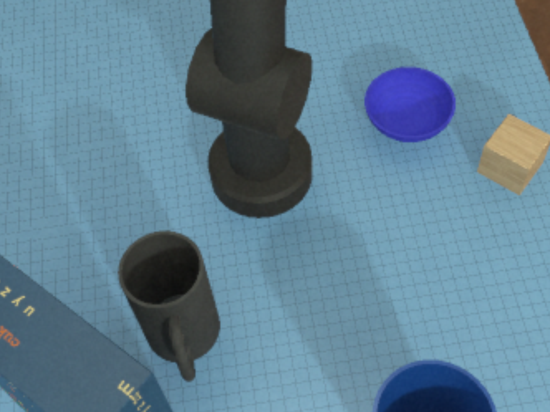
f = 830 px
The box at [67, 376] and the mug at [166, 280] are 226 mm apart.
Ranking the box at [67, 376] and the bowl at [410, 105] by depth, the farther comes out as the bowl.
The image puts the mug at [166, 280] at a depth of 722 mm.
From the lens, point [381, 315] is about 734 mm away.
From where the picture was taken, point [211, 343] is about 719 mm away.
The actual distance between the bowl at [410, 105] and point [178, 272] is close to 302 mm.
In camera coordinates, point [146, 315] has a depth of 640 mm.
The image puts point [178, 272] at a depth of 712 mm.
